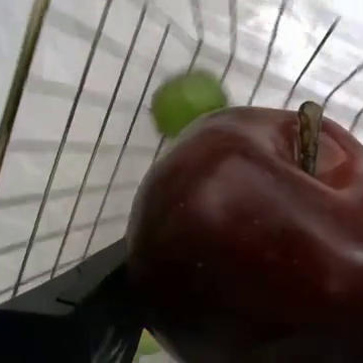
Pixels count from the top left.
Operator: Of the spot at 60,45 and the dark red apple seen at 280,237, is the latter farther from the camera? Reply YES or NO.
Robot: NO.
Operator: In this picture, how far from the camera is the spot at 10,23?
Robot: 27.9 centimeters.
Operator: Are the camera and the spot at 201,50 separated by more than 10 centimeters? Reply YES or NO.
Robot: YES.
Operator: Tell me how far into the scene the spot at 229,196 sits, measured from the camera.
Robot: 6.2 centimeters.
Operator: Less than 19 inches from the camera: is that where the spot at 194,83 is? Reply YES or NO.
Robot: YES.
